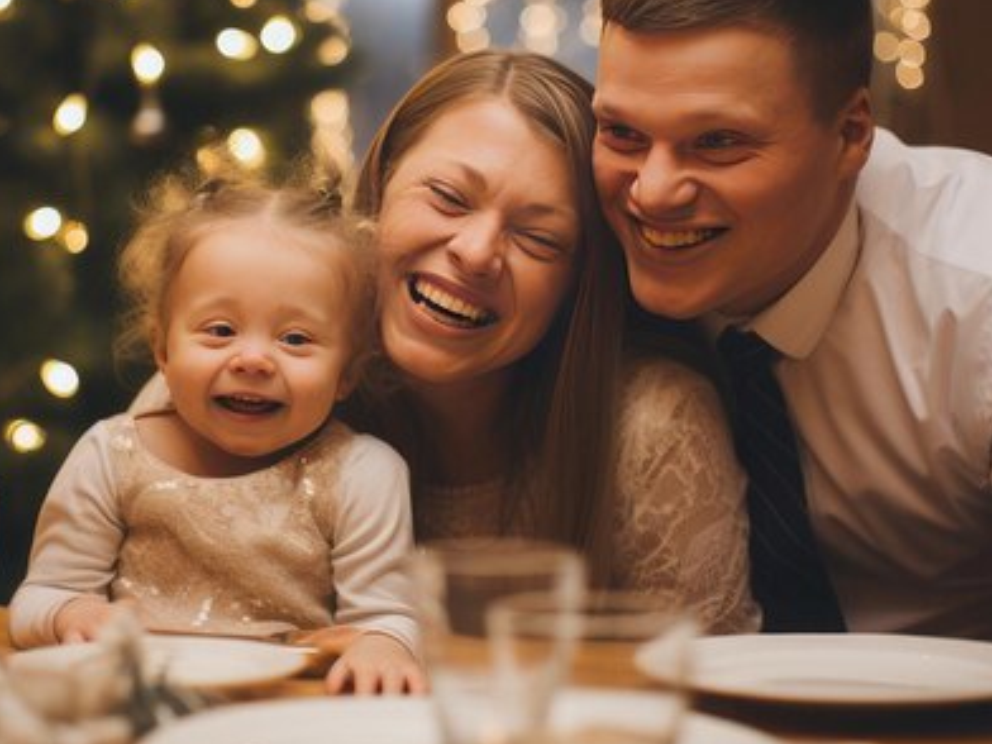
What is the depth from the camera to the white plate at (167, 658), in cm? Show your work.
Edges: (14, 654), (305, 669)
True span across the line of sight ≈ 22.5 cm
Span in the image = sqrt((305 - 14)^2 + (669 - 654)^2) = 291 px
Focal length ≈ 1600 px
Distance from the camera = focal length * true span / span in the image = 1600 * 22.5 / 291 = 123.7 cm
